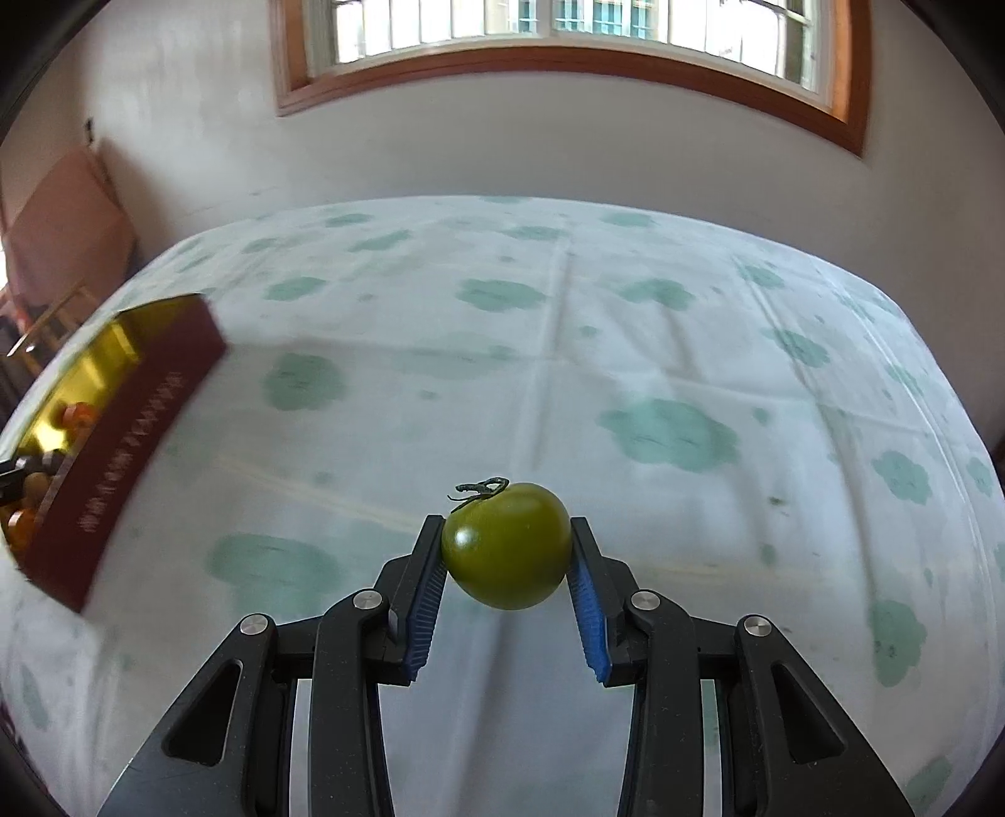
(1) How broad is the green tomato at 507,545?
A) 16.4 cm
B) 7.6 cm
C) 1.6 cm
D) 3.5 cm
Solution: D
